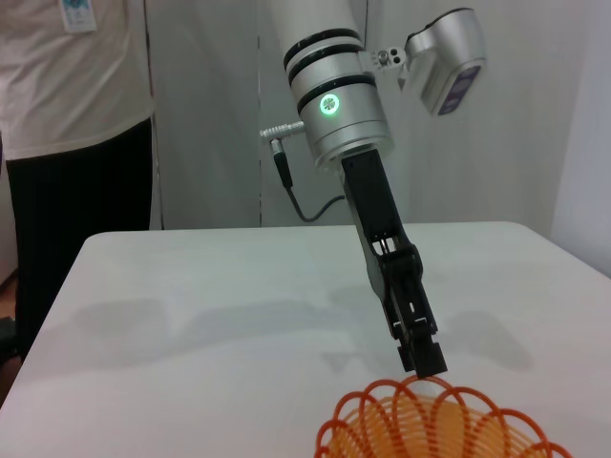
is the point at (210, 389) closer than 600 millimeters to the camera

yes

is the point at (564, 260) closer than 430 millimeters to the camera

no

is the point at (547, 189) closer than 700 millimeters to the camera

no

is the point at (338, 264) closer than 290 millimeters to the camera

no

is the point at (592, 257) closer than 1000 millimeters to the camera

yes

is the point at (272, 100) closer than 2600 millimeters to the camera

yes

